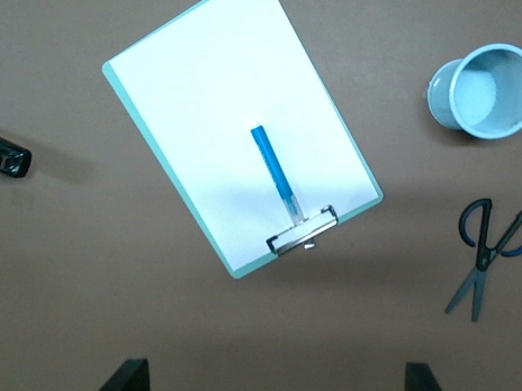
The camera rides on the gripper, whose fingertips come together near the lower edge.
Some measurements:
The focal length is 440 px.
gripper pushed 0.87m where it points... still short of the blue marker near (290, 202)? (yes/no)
No

